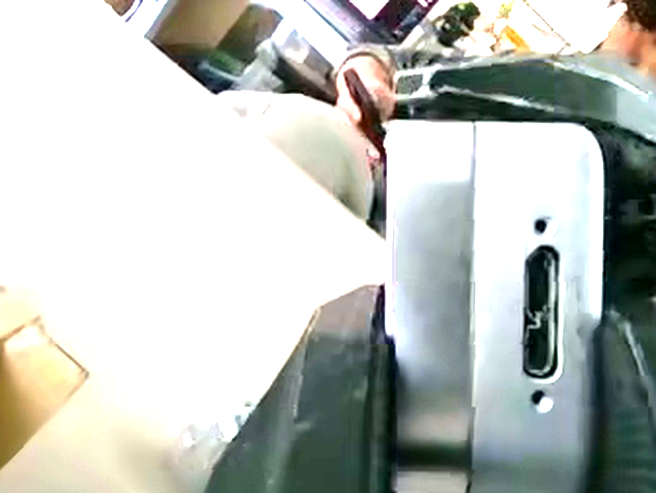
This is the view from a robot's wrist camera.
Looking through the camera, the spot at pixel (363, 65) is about 104.2 cm away.
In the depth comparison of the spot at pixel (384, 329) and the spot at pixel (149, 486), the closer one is the spot at pixel (384, 329).
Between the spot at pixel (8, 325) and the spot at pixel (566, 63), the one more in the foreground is the spot at pixel (566, 63).
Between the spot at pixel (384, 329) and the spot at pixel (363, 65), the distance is 99.1 cm.
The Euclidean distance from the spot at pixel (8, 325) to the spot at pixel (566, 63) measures 19.4 cm.
